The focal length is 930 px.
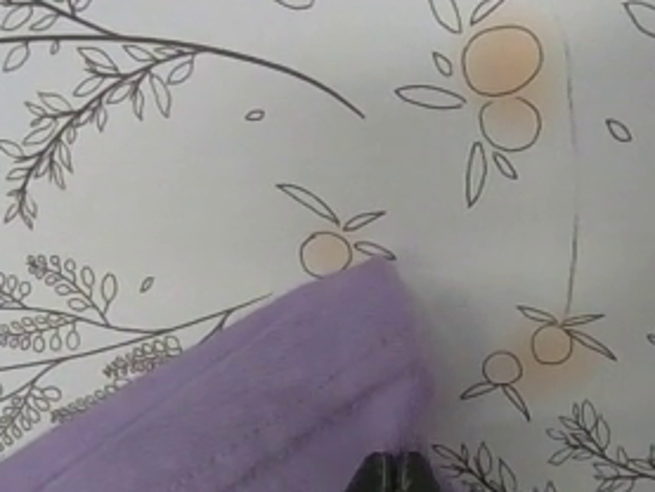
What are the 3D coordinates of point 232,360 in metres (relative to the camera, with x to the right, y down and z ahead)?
(-0.016, 0.020, 0.159)

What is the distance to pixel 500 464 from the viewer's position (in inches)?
5.97

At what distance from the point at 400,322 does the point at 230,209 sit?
34 mm

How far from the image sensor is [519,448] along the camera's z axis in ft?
0.496

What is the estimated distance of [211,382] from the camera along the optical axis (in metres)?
0.160

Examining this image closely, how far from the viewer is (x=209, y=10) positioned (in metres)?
0.159

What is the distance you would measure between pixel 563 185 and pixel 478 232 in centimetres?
1.6

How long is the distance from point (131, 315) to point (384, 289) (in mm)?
44

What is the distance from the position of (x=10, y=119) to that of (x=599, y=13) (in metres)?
0.099

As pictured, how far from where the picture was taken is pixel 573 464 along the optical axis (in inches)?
5.88

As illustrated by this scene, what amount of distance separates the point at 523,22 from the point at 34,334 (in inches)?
3.86

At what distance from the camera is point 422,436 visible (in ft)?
0.505

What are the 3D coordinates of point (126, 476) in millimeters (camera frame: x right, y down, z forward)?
(-35, 41, 163)

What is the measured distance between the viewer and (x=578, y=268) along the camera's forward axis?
0.149m

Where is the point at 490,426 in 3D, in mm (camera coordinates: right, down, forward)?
(27, 30, 152)

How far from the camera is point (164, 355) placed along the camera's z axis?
16.2cm

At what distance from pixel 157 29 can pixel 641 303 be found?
0.092 metres

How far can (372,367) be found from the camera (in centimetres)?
15.4
